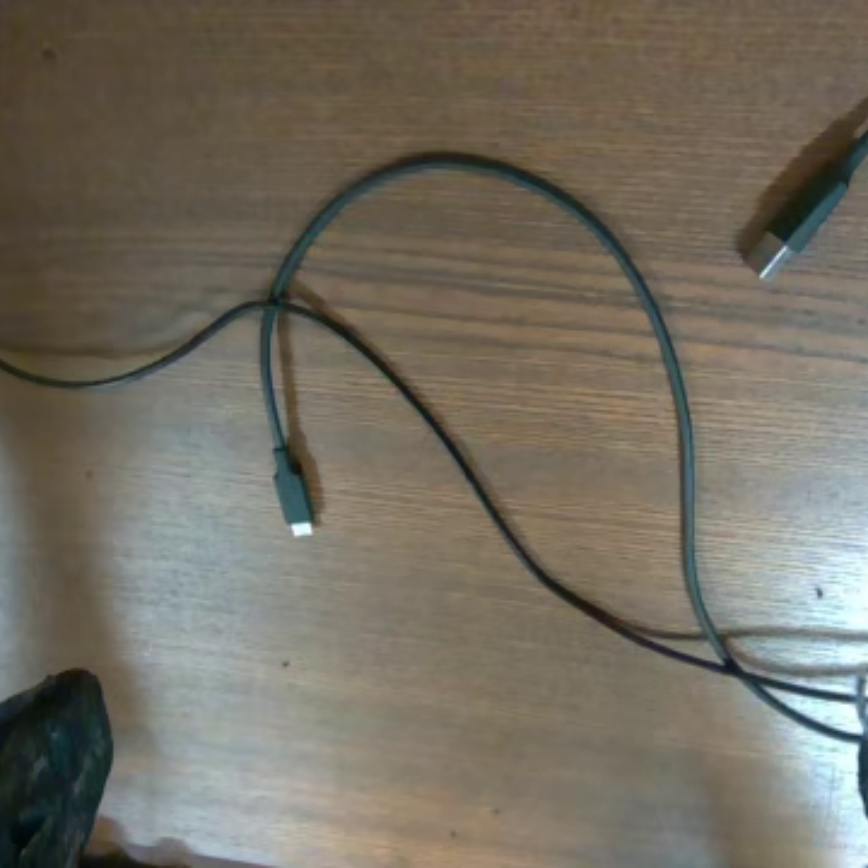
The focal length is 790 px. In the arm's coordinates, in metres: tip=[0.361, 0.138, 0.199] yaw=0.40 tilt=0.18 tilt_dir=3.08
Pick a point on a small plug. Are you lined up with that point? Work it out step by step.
Small plug: pixel (801, 215)
Going straight down, the gripper lands at: (586, 338)
Offset right in the image: about 0.067 m
Offset up in the image: about 0.045 m
Image right, in the arm's axes = (cos(yaw), sin(yaw)) = (cos(0.40), sin(0.40)) = (0.921, 0.389)
Image up, in the arm's axes = (-sin(yaw), cos(yaw)) = (-0.389, 0.921)
Move = offset right * image right + offset up * image up = 0.067 * (0.921, 0.389) + 0.045 * (-0.389, 0.921) = (0.044, 0.068) m
Goal = tip + move = (0.361, 0.138) + (0.044, 0.068) = (0.405, 0.206) m
Distance to move = sqrt(0.044^2 + 0.068^2) = 0.081 m
Lined up (within 0.02 m)? 0.081 >= 0.02, so no
